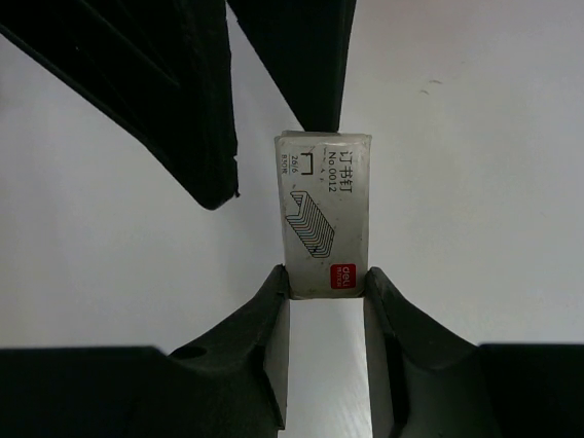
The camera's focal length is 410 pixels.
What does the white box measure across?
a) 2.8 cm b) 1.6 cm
a
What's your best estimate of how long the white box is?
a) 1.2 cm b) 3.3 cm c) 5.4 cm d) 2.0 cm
c
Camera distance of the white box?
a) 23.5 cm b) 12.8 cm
b
